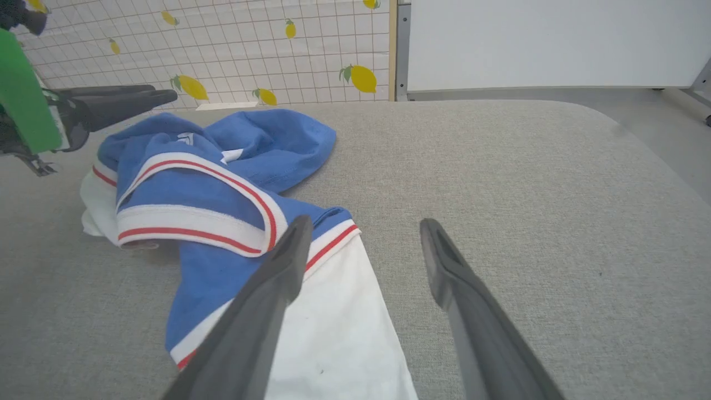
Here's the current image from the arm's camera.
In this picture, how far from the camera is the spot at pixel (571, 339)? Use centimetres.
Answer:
Around 17.2 centimetres
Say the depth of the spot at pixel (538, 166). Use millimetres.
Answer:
Around 282 millimetres
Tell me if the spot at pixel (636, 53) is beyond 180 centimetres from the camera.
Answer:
No
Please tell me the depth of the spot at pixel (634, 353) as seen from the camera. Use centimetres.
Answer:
Around 16.3 centimetres
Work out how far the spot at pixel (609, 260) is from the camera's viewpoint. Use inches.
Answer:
Around 8.2 inches
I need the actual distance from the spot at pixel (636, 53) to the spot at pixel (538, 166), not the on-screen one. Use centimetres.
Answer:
Around 92.1 centimetres
